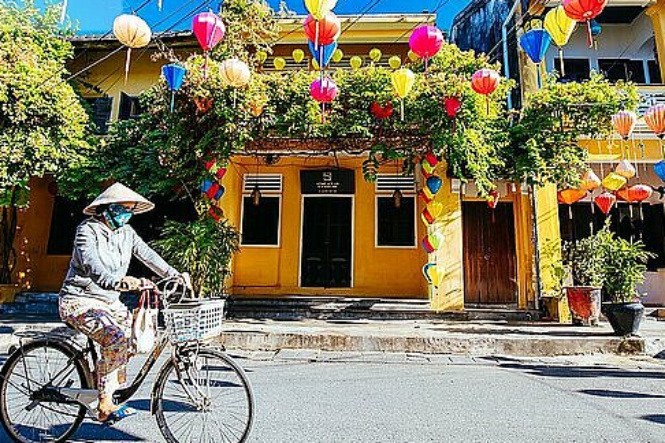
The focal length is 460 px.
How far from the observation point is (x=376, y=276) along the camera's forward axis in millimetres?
11876

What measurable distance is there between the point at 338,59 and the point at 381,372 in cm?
868

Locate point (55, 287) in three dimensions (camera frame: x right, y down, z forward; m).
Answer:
(-7.70, 1.83, 12.78)

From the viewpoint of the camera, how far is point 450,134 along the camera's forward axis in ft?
28.3

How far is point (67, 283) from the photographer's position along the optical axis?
3.07 m

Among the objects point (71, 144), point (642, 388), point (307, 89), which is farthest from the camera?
point (71, 144)

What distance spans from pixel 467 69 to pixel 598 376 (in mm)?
5689

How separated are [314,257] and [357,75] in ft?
16.6

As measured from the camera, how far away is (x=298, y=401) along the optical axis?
14.7 ft

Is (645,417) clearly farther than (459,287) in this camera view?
No

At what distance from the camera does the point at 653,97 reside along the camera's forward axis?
37.3ft

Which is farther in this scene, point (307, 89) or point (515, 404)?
point (307, 89)

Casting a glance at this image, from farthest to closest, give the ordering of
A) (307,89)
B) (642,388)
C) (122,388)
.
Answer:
1. (307,89)
2. (642,388)
3. (122,388)

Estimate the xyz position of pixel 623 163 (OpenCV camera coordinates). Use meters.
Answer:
(5.99, -1.21, 9.52)

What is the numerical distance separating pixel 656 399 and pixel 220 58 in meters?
9.95

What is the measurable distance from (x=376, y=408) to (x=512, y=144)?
22.6 ft

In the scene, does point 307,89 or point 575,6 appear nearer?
point 575,6

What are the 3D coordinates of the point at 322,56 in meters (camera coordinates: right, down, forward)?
(-0.18, -2.93, 8.06)

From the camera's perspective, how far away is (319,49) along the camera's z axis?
7902 millimetres

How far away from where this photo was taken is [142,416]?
3.82 m

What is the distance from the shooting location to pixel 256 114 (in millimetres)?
8682

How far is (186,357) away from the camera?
2.95m

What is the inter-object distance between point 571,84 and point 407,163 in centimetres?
353
